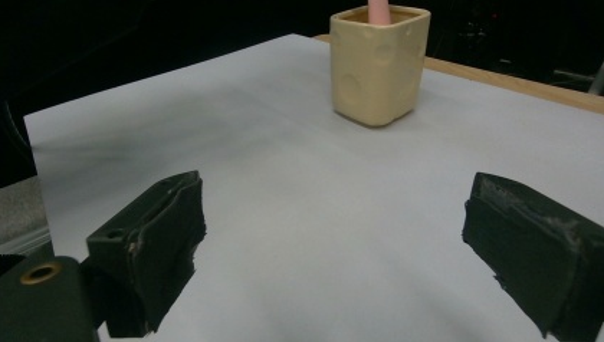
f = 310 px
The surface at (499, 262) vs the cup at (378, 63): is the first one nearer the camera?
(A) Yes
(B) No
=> A
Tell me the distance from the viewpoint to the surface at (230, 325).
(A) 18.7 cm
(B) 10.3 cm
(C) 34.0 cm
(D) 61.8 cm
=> A
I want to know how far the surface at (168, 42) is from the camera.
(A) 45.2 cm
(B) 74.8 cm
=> B
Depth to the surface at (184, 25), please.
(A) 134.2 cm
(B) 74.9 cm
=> B
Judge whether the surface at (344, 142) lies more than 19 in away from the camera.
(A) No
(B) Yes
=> A
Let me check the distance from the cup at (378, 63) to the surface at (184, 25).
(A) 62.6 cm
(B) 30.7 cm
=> A
